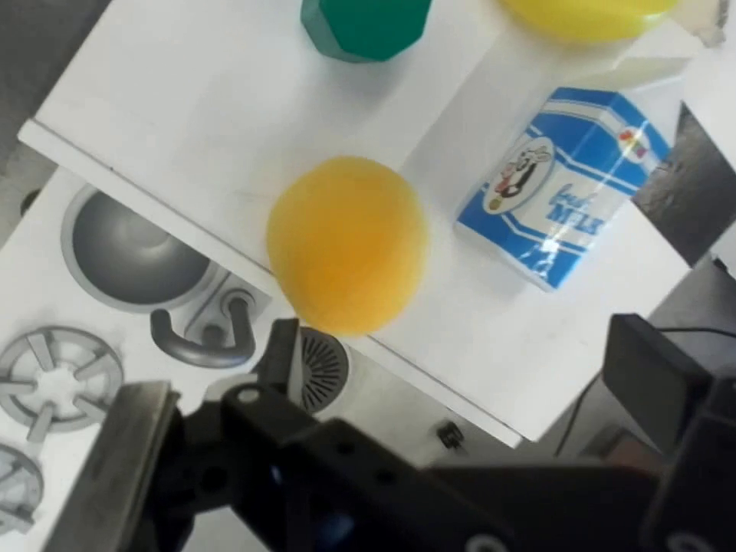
How long is it, the blue-and-white milk carton seen at (564, 187)? (Unit: centimeters) Digits only.
=> 10.9
How much distance separates the camera from the blue-and-white milk carton seen at (564, 187)? (Unit: centimeters) Digits only.
=> 22.1
how far the grey sink seen at (121, 233) from the blue-and-white milk carton seen at (564, 187)
(Unit: centimeters) Digits only.
=> 53.4
In this image, is the blue-and-white milk carton seen at (564, 187) narrower than 2 cm? Write 1 for yes and 0 for no.
=> 0
